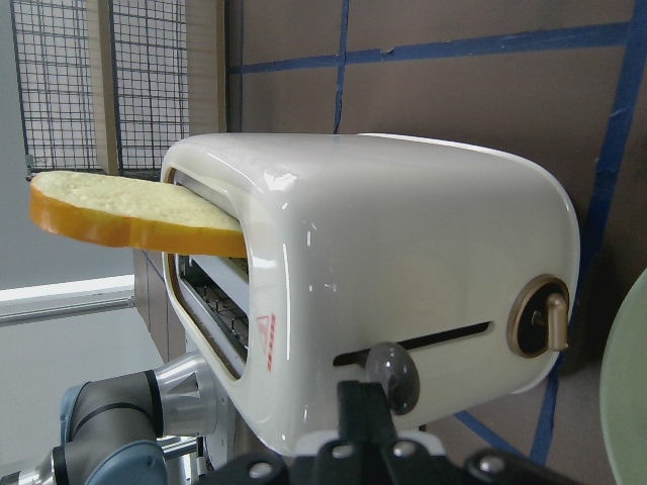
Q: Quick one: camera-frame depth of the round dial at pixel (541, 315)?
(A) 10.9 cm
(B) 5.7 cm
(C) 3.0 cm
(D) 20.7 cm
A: D
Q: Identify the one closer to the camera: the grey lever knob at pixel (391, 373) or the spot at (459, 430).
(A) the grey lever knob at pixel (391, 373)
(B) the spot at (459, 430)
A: A
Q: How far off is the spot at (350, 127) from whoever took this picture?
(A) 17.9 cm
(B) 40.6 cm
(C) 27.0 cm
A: B
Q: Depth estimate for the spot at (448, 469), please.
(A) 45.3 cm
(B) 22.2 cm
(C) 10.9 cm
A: C
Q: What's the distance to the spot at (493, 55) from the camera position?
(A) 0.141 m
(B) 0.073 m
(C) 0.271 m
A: C
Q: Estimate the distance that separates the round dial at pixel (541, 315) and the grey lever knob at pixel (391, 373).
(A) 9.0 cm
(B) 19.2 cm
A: A
